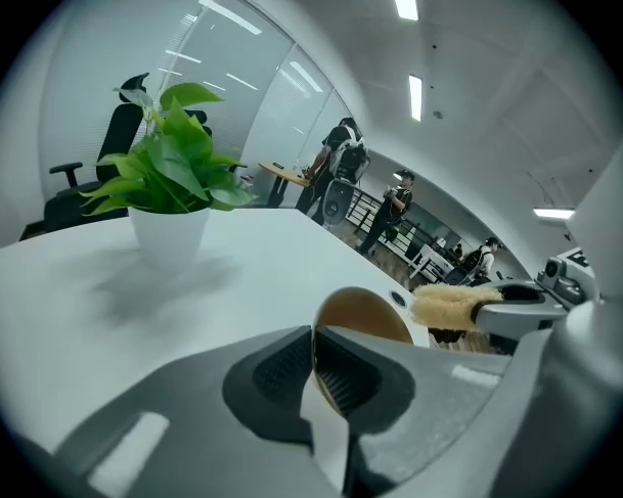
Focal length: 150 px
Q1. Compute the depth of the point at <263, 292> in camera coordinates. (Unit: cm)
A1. About 22.0 centimeters from the camera.

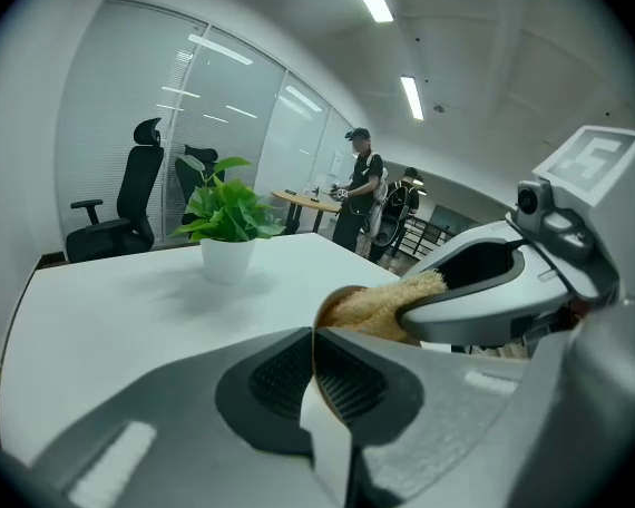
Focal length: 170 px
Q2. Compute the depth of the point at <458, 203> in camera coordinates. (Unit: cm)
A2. About 311.2 centimeters from the camera.

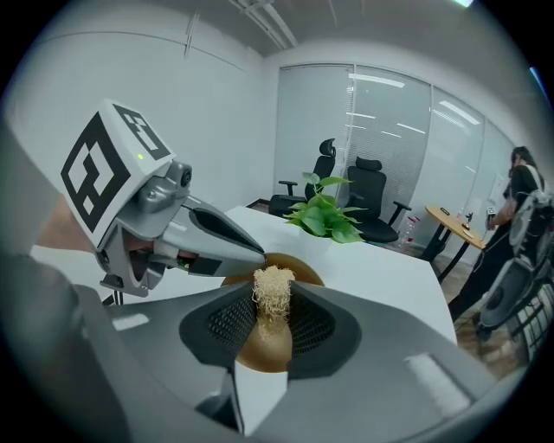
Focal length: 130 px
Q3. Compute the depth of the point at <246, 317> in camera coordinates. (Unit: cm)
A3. About 8.0 centimeters from the camera.

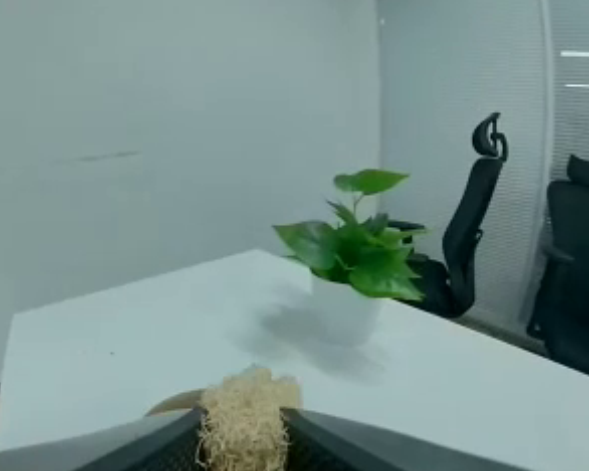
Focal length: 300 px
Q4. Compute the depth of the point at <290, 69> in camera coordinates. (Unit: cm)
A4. About 169.3 centimeters from the camera.

